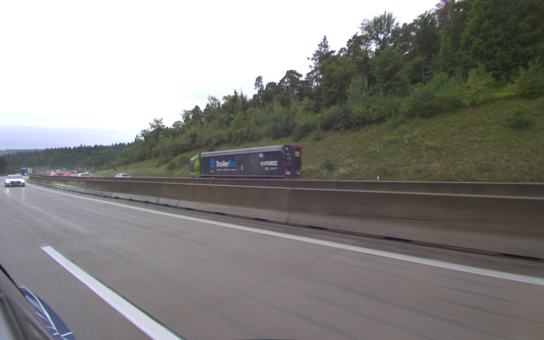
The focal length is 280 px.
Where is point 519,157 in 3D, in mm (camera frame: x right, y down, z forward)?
(20723, -913, 23276)

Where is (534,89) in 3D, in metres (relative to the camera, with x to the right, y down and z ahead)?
(27.17, -7.89, 28.82)

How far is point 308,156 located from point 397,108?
19819 millimetres

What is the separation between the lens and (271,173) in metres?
27.0

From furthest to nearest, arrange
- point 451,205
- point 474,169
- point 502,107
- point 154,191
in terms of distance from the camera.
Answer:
point 502,107, point 474,169, point 154,191, point 451,205

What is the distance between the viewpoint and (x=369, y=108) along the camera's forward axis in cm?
4003

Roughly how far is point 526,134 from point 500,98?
837cm

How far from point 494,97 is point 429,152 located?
1151 centimetres

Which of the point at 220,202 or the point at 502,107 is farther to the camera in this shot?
the point at 502,107

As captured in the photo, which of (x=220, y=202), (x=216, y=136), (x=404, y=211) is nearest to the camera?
(x=404, y=211)

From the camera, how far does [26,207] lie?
42.9 ft

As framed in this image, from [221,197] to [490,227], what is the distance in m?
7.62

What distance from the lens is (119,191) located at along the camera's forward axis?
16.8 metres

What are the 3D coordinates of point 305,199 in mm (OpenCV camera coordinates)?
(1033, 817, 7763)

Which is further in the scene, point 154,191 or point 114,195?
point 114,195

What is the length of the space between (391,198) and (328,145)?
34.0m

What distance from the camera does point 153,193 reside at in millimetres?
13805

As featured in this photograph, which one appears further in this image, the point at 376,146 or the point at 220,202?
the point at 376,146

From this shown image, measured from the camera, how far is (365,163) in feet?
105

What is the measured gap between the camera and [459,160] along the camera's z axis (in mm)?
25874

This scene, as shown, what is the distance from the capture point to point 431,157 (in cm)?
2785

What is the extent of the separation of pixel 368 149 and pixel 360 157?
199 cm

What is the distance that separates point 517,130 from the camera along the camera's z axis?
26.1m
